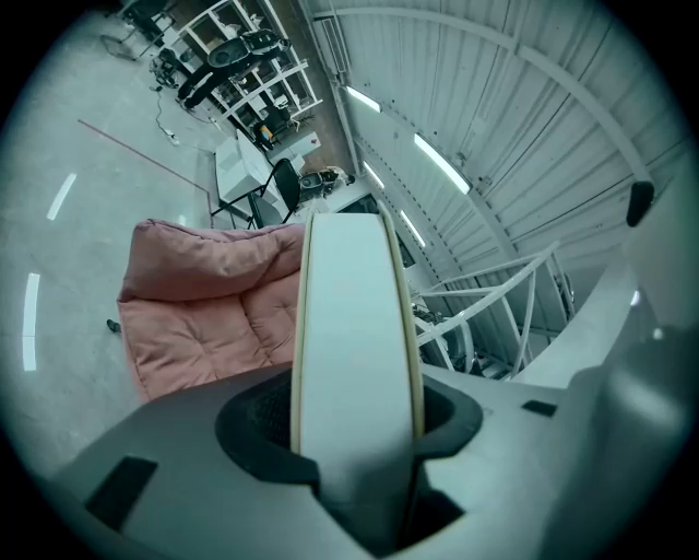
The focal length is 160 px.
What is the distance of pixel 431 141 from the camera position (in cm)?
222.9

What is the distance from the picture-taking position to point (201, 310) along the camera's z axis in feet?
1.178

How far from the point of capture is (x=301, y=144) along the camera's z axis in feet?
12.503

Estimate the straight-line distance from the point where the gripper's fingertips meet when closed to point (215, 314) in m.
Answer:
0.499

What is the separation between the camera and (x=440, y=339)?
72.2 cm

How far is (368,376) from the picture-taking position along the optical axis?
7.1 cm

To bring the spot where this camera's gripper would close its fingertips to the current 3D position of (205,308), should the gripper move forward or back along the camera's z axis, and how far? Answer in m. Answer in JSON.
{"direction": "forward", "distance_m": 0.263}

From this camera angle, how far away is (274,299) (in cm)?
59.9

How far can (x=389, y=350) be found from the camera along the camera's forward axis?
3.03 inches

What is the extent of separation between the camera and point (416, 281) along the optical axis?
486.0 cm

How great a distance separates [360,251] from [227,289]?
0.493m

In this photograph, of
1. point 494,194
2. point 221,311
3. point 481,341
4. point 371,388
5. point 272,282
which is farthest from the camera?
point 494,194

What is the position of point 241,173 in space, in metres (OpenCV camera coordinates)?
(-0.973, -0.963, 1.191)

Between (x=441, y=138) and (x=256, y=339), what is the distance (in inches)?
134.94

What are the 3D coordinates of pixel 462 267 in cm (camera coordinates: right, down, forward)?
(284.6, -30.2, 367.7)

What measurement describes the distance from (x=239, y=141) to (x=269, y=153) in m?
3.086

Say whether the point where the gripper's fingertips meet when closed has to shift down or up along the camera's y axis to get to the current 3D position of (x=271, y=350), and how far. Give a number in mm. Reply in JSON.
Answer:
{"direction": "down", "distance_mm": 210}

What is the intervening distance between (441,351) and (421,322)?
284mm

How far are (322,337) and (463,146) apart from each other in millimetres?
3055

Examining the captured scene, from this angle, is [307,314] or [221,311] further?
[221,311]

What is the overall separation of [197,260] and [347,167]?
608.2 centimetres

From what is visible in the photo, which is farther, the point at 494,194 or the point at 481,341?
the point at 494,194

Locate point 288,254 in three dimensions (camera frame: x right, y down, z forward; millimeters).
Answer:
(-222, -93, 584)

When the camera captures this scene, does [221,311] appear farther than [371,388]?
Yes

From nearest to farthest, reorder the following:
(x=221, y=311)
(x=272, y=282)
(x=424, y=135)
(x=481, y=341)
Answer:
(x=221, y=311), (x=272, y=282), (x=481, y=341), (x=424, y=135)

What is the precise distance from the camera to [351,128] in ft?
13.325

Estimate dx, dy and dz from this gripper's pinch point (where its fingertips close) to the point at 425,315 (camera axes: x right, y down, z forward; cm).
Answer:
(68.8, 27.7, 130.4)
